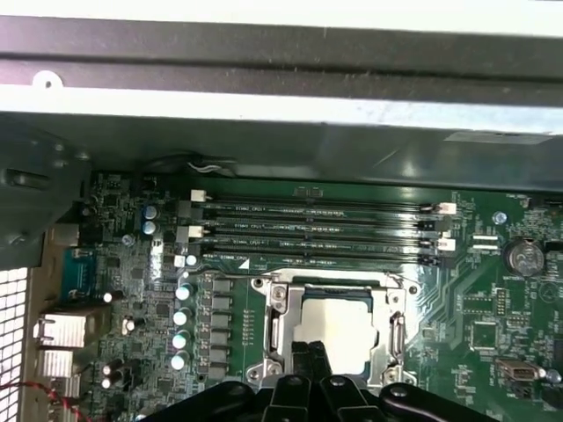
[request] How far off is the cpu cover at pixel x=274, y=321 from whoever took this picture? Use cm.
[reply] 20.4
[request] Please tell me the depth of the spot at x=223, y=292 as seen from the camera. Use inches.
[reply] 8.3
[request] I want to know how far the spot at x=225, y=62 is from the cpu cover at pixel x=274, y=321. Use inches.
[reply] 6.5
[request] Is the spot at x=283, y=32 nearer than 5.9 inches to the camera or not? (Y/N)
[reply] Y
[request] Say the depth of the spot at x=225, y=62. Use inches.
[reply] 2.6
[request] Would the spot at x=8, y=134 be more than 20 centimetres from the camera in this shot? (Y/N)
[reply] N
